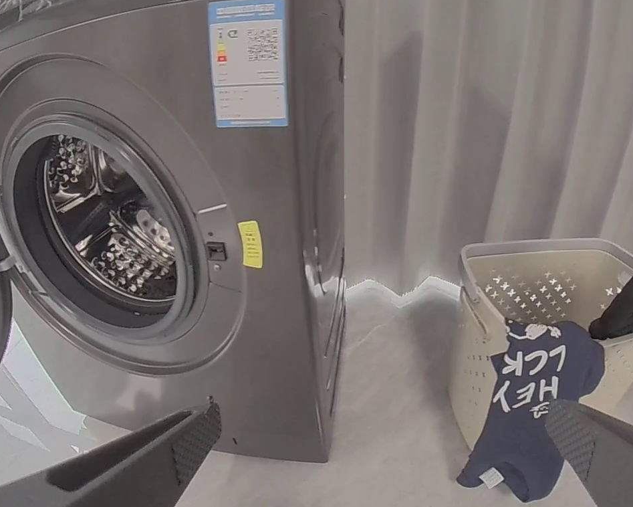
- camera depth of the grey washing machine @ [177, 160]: 13 in.
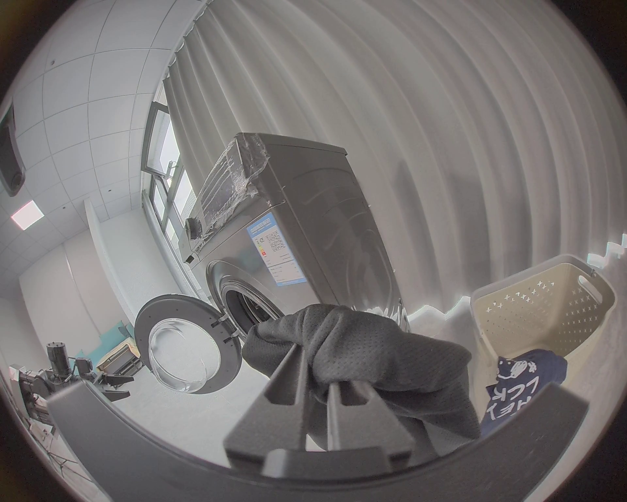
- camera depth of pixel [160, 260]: 117 in.
